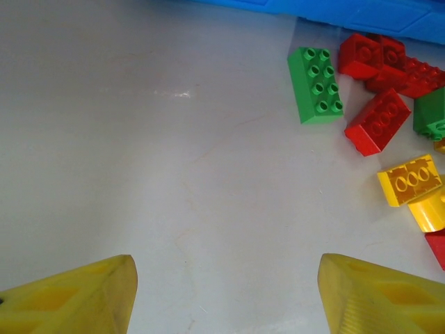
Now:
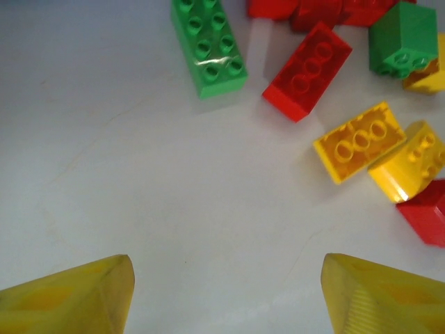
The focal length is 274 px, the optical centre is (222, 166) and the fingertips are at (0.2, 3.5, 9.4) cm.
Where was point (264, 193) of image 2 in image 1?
[338, 205]
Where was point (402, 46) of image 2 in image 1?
[444, 118]
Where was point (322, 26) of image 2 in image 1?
[393, 91]
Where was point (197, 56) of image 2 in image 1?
[312, 93]
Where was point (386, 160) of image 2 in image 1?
[425, 198]
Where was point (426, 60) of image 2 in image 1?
out of view
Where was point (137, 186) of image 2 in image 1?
[251, 179]
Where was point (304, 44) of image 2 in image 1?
[381, 101]
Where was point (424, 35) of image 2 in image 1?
out of view
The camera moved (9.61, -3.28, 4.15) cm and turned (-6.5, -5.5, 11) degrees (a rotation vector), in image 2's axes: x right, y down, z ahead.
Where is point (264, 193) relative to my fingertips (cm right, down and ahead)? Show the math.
Match in image 1: (338, 205)
Lens distortion: small
Without the rotation = (338, 205) rotated by (6.5, 5.5, -11) degrees = (372, 149)
Disparity in x = 372 − 264 = 108 px
Pixels from centre = 372 − 222 = 150 px
Depth = (focal length × move right − pixels from centre × move ahead) / disparity = (274 × 9.61 − 150 × 4.15) / 108 = (2633.14 − 622.5) / 108 = 2010.64 / 108 = 18.6 cm
Right of the camera = (x − centre x) × depth / focal length = (264 − 222) × 18.6 / 274 = 2.9 cm
Down from the camera = (y − centre y) × depth / focal length = (193 − 166) × 18.6 / 274 = 1.8 cm
Offset = (right, down, depth) − fingertips = (2.9, 1.8, 18.6) − (0.2, 3.5, 9.4) = (2.7, -1.7, 9.2) cm
Between the fingers? no
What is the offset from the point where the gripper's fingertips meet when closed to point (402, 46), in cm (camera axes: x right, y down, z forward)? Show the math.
Match in image 1: (444, 118)
Lens distortion: small
Without the rotation = (444, 118) rotated by (6.5, 5.5, -11) degrees = (483, 29)
Disparity in x = 483 − 402 = 81 px
Pixels from centre = 483 − 222 = 261 px
Depth = (focal length × move right − pixels from centre × move ahead) / disparity = (274 × 9.61 − 261 × 4.15) / 81 = (2633.14 − 1083.15) / 81 = 1549.99 / 81 = 19.1 cm
Right of the camera ≈ 12.7 cm
Down from the camera ≈ -8.4 cm
Offset = (right, down, depth) − fingertips = (12.7, -8.4, 19.1) − (0.2, 3.5, 9.4) = (12.5, -11.9, 9.7) cm
Between the fingers? no
